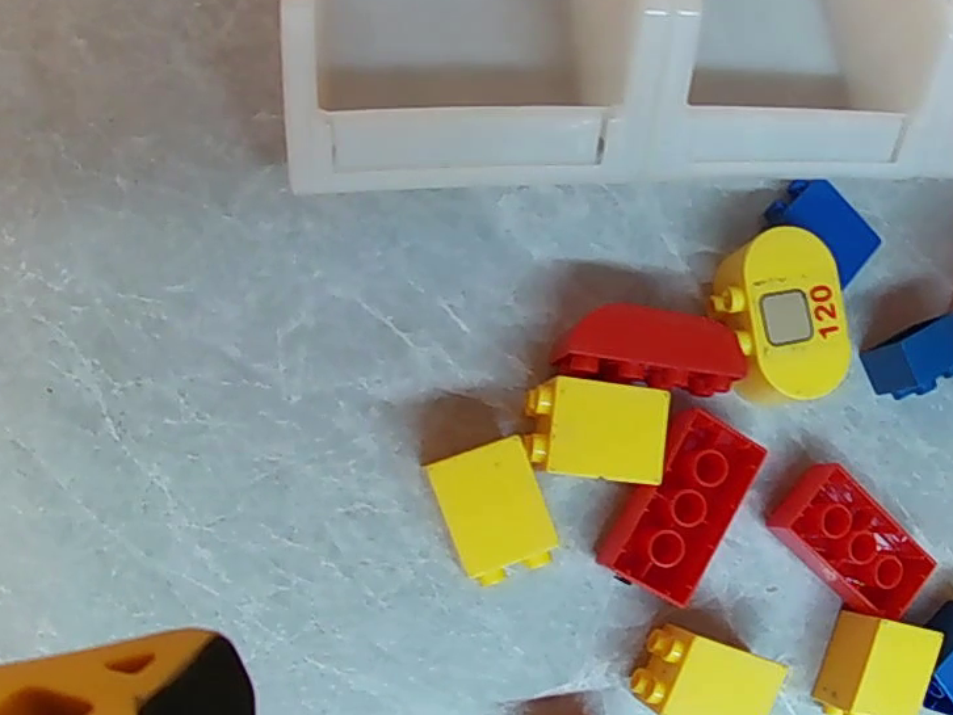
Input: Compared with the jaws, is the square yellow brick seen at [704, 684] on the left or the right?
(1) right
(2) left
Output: (1) right
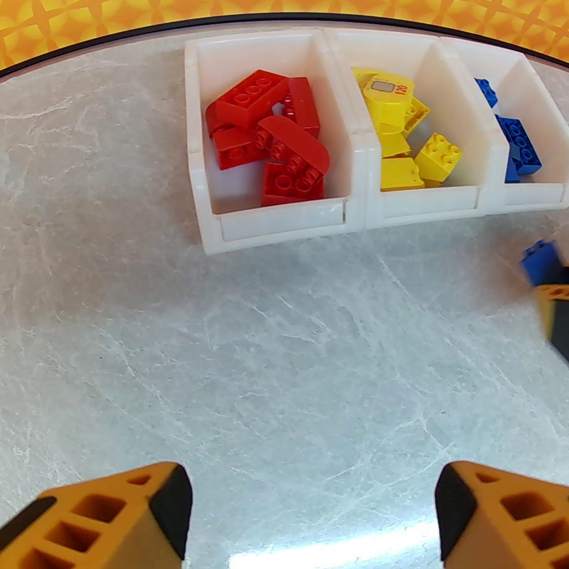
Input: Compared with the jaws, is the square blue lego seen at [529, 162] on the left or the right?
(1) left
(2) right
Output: (2) right
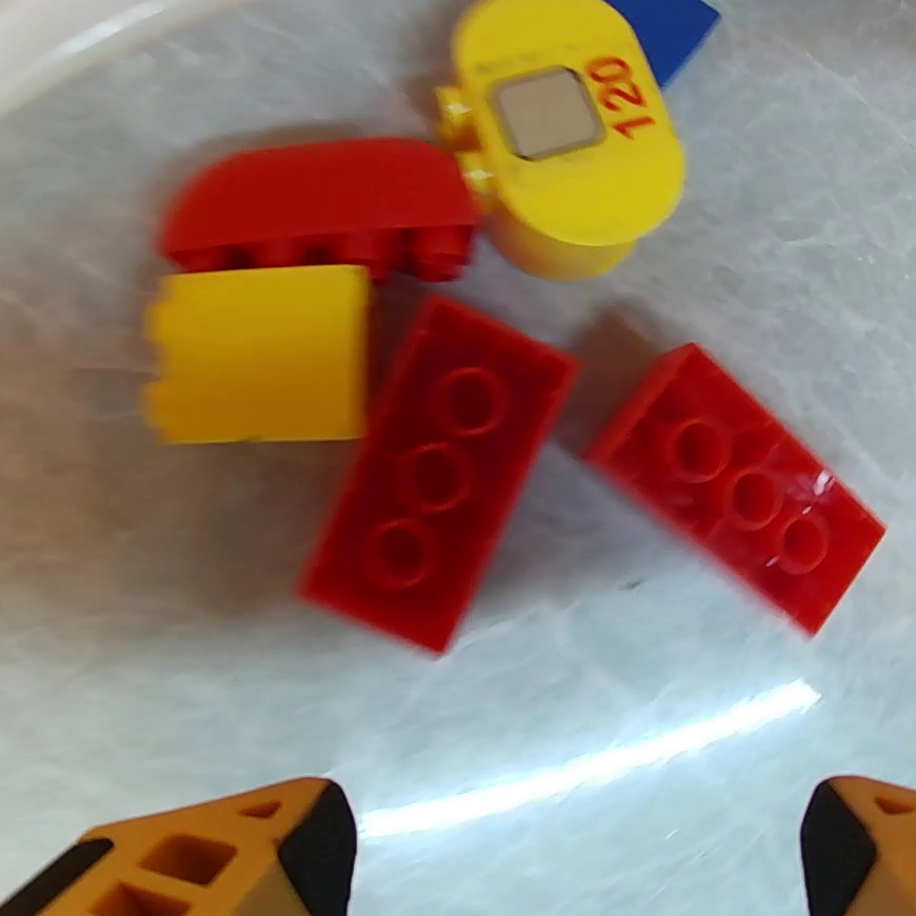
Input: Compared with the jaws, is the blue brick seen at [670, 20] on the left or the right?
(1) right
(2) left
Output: (1) right
